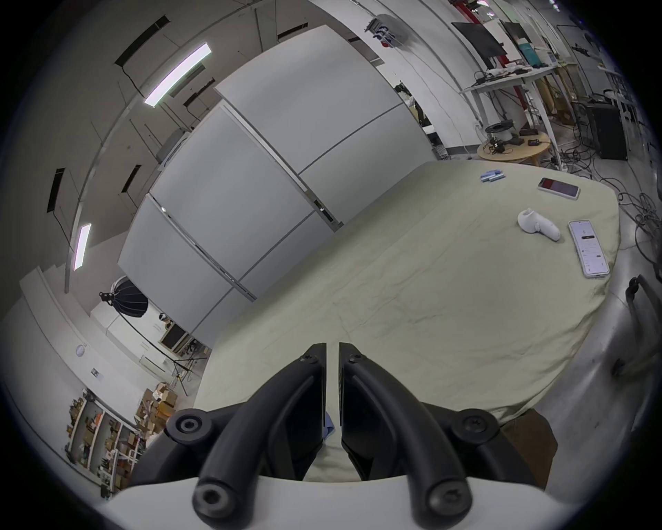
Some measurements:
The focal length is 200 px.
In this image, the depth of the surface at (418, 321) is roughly 0.42 metres.
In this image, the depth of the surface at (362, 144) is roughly 1.38 metres.
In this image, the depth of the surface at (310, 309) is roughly 0.76 metres.
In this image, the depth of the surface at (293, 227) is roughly 1.57 metres.
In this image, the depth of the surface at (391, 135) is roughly 1.38 metres.
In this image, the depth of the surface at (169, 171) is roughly 1.16 metres.
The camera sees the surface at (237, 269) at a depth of 1.61 metres.
